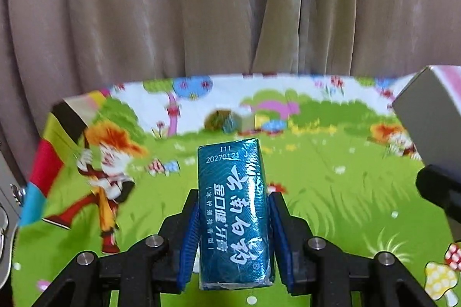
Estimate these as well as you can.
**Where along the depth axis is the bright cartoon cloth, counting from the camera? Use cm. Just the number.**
32

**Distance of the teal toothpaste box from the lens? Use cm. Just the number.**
10

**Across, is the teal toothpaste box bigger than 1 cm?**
yes

